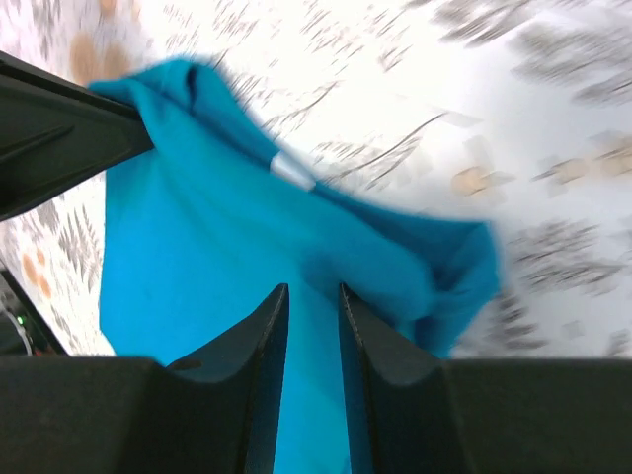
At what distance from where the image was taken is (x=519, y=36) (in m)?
0.111

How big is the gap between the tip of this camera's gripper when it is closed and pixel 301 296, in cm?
2.0

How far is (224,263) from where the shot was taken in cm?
19.4

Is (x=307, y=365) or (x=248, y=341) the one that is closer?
(x=248, y=341)

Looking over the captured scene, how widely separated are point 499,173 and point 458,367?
10.7cm

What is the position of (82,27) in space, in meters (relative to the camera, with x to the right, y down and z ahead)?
(-0.152, -0.140, 0.250)

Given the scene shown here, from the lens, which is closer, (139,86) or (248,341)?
(248,341)

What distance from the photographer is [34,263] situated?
1.433ft

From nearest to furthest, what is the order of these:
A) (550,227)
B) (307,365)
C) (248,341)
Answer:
1. (248,341)
2. (550,227)
3. (307,365)

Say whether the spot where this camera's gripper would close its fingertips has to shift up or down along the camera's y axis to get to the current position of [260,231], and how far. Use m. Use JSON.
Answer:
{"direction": "up", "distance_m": 0.024}

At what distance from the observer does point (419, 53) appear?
129 mm

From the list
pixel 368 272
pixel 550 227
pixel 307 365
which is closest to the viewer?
pixel 550 227

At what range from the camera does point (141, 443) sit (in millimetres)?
35

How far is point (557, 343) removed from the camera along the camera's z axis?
0.127 meters

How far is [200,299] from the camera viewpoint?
211 millimetres

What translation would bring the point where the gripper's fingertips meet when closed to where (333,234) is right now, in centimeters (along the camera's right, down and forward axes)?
(0.8, -2.2, 0.1)

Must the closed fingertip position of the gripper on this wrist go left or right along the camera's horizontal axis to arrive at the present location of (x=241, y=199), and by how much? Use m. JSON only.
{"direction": "left", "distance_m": 0.031}

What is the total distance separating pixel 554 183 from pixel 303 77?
0.333 ft

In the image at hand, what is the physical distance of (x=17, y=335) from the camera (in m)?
0.474

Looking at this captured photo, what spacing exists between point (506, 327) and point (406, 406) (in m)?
0.105

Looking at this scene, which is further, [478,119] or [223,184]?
[223,184]

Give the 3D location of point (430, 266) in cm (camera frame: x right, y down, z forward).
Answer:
(4.1, 0.9, 14.0)

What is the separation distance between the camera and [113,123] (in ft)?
0.599

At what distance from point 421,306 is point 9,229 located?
52.2cm

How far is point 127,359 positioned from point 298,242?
0.125m

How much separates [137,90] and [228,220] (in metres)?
0.081

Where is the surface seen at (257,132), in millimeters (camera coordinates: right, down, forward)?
(-27, -50, 179)
